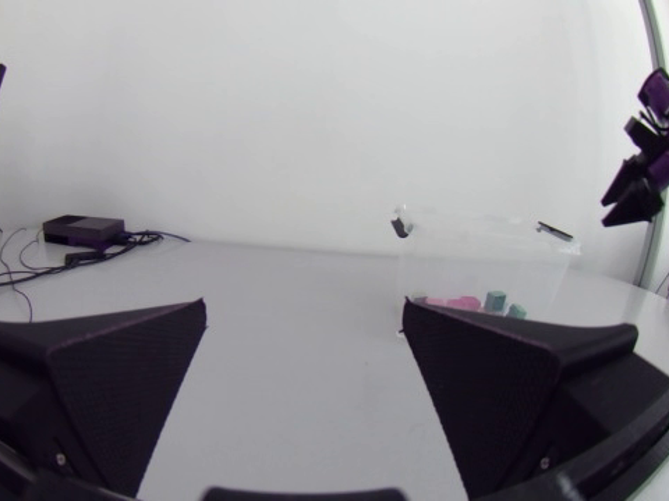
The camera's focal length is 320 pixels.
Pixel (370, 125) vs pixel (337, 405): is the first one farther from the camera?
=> Yes.
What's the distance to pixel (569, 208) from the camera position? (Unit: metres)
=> 0.836
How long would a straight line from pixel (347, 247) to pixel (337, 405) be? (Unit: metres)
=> 0.543
